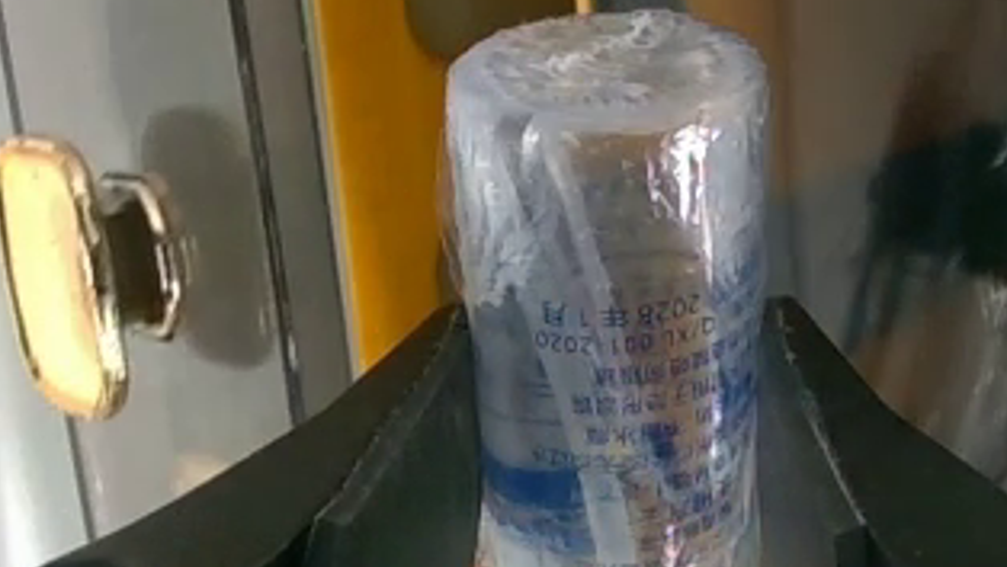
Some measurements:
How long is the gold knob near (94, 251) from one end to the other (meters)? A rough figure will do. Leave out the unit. 0.03
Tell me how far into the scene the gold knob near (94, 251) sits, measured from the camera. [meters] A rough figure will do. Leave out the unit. 0.16
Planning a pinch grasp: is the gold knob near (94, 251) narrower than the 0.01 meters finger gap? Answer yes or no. No.
